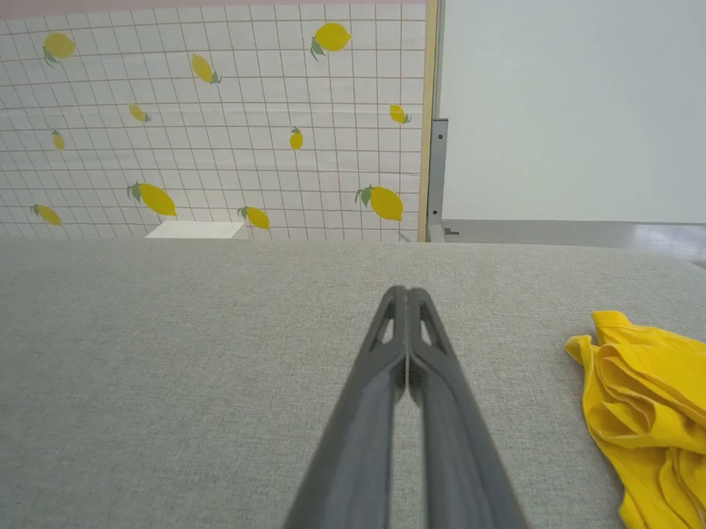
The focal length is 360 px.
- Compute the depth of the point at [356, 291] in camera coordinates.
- approximately 12.8 in
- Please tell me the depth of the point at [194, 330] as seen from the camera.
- approximately 11.4 in
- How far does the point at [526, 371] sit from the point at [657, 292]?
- approximately 7.4 in
